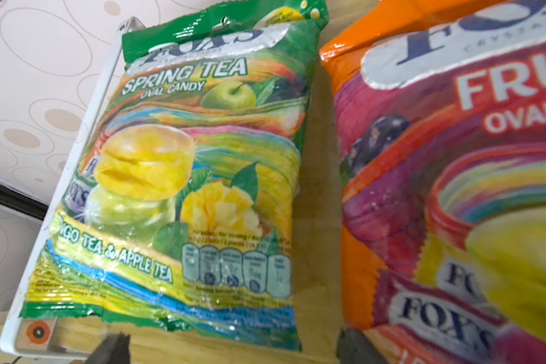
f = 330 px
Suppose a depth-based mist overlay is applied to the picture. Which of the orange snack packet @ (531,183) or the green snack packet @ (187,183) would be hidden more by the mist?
the green snack packet
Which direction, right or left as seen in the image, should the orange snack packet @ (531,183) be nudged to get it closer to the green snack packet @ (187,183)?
left
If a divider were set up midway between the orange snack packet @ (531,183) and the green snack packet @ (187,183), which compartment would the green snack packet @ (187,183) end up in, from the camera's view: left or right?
left
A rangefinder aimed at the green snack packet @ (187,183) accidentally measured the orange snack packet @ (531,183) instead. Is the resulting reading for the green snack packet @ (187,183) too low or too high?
too low
